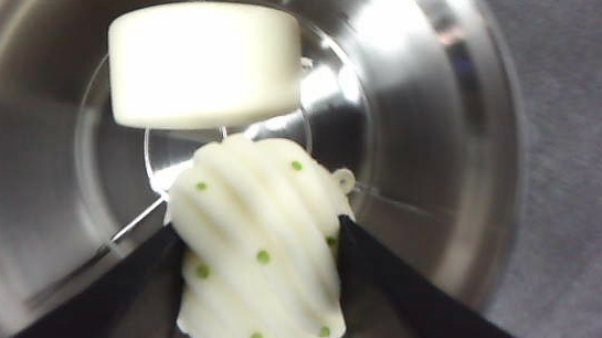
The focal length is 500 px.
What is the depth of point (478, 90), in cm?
13.9
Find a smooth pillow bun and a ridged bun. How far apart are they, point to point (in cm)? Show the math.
Smooth pillow bun: pixel (203, 63), depth ~ 13.5 cm
Ridged bun: pixel (260, 265), depth ~ 10.7 cm
Difference in the image plane ~ 4.9 cm
Depth difference = 13.5 - 10.7 = 2.8 cm
Total distance = sqrt(difference in the image plane**2 + depth difference**2) = sqrt(4.9**2 + 2.8**2) = 5.6 cm
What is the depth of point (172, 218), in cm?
11.4
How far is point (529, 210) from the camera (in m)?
0.275
